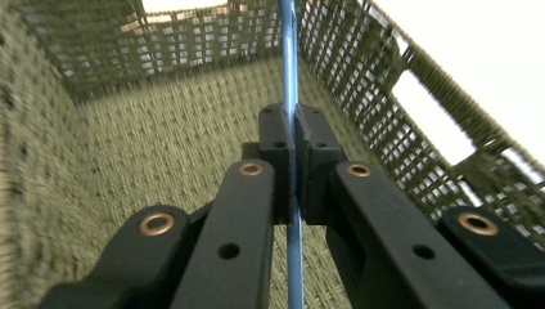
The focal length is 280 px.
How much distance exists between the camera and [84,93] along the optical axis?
28.2 cm

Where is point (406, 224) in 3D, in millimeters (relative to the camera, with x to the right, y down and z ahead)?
(29, 15, 61)

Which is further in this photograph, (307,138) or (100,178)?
(100,178)

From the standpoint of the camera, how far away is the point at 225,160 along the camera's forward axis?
259 millimetres

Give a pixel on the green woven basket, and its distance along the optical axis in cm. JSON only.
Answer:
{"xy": [161, 148], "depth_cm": 26.2}

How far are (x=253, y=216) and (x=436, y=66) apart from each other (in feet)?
0.643

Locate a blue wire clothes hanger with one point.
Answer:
(291, 58)

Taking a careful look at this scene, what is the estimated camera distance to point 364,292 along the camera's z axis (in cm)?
6.5

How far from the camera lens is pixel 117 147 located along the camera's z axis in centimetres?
26.1

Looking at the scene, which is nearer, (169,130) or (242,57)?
(169,130)

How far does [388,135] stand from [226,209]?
236 millimetres

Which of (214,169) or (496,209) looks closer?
(496,209)

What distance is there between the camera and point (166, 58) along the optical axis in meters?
0.296

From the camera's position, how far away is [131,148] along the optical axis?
26.1cm

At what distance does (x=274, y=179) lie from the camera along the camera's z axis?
0.256 ft

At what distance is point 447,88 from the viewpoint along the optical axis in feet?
0.635

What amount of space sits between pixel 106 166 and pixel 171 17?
0.507ft

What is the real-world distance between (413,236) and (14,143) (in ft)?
0.676

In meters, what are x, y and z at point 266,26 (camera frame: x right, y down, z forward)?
(-0.007, -0.147, 0.320)
